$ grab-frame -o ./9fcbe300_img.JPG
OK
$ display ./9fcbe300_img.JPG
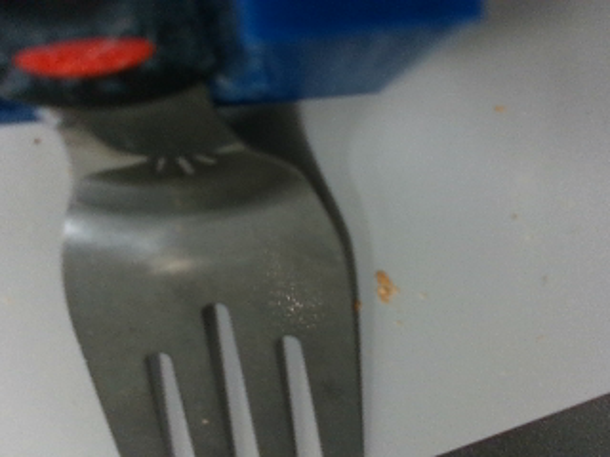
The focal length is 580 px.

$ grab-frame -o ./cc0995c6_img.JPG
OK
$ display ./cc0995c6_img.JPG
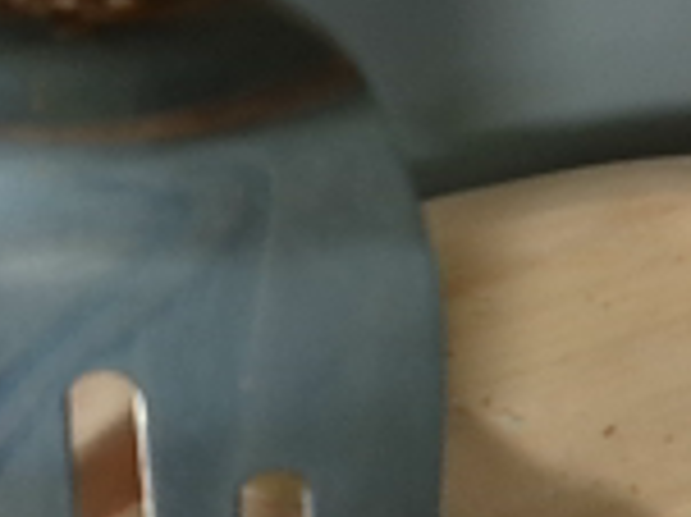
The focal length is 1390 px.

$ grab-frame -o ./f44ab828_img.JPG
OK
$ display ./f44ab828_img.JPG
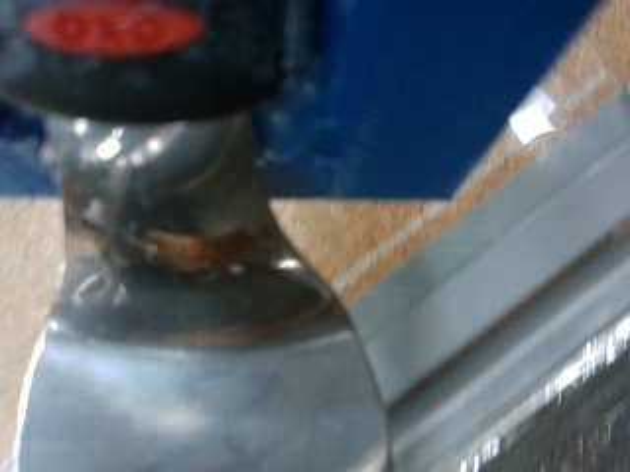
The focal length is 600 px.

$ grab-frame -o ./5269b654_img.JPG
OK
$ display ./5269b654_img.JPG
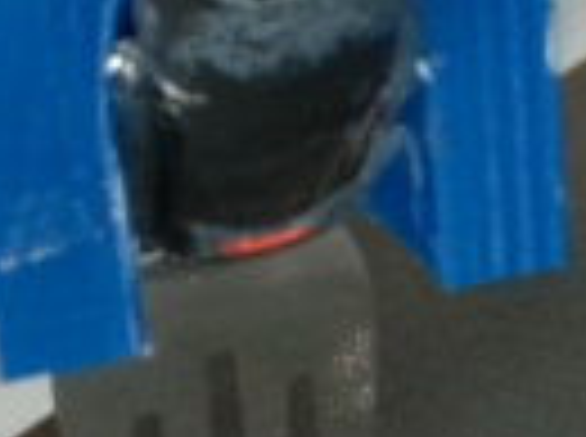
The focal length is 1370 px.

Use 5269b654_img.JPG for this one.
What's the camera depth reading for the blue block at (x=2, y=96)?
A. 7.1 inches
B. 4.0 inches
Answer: B
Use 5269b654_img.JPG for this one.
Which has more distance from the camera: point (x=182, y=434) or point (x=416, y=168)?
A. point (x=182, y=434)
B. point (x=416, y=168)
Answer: A
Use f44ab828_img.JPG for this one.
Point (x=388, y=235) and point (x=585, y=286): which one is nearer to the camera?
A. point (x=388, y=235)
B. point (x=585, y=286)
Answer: B
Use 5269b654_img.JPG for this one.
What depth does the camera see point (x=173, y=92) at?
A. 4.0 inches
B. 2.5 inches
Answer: A
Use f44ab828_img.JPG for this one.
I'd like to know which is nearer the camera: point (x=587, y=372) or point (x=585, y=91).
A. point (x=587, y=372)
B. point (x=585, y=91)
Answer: A
